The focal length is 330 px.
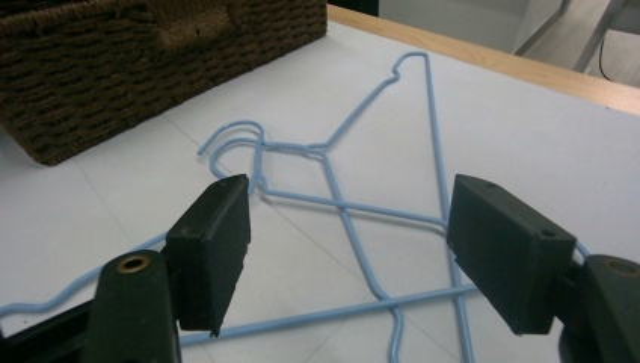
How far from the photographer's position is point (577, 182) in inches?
9.90

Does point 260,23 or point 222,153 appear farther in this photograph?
point 260,23

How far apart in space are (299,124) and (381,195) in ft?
0.38

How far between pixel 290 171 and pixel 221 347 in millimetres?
142

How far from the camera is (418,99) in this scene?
342 millimetres

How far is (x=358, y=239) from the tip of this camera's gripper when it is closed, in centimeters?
12.0

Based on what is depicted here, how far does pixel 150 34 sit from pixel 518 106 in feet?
1.18

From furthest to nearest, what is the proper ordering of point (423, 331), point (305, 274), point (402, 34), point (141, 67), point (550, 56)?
point (550, 56), point (402, 34), point (141, 67), point (305, 274), point (423, 331)

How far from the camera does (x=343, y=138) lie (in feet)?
1.00

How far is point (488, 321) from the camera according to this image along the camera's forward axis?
0.603 feet

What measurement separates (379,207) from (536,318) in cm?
17.0

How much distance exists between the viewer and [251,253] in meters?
0.23

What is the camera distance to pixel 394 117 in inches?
12.70

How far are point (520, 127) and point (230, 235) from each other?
30.7cm

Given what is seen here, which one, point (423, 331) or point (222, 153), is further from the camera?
point (222, 153)

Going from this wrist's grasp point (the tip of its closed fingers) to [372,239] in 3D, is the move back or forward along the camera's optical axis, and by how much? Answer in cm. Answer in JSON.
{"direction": "forward", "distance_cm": 11.4}

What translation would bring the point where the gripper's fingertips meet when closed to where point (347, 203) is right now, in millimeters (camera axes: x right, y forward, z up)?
(12, 133, -10)

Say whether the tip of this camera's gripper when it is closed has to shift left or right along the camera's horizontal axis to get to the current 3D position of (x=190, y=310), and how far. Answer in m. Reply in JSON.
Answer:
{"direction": "left", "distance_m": 0.037}

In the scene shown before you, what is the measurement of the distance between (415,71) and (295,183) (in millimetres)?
217

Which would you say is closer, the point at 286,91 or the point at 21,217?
the point at 21,217

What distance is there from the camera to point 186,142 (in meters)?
0.31

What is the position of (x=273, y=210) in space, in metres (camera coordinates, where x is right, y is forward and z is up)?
(-0.034, 0.250, -0.023)

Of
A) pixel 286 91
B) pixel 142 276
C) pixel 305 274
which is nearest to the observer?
pixel 142 276

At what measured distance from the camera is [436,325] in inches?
7.26

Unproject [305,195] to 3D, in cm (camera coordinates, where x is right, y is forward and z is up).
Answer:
(-1.1, 25.2, -1.1)

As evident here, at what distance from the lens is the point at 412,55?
16.07 inches

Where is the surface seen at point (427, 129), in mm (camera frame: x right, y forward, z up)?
(101, 307, 48)
